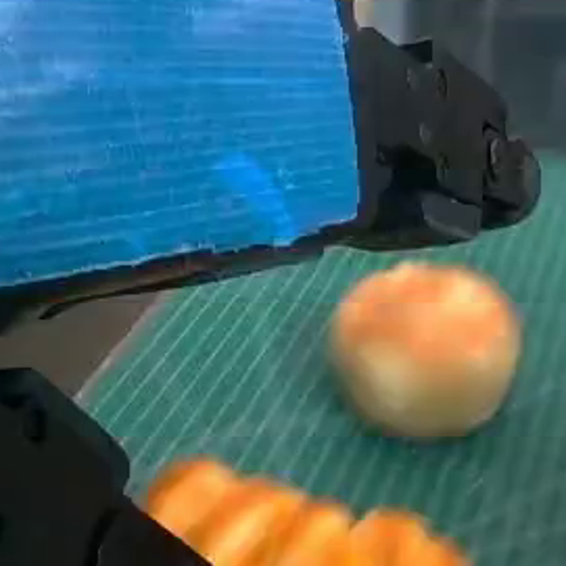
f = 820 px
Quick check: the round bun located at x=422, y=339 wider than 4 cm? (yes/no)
Yes.
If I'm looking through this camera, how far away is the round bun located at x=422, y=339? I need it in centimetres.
31.6
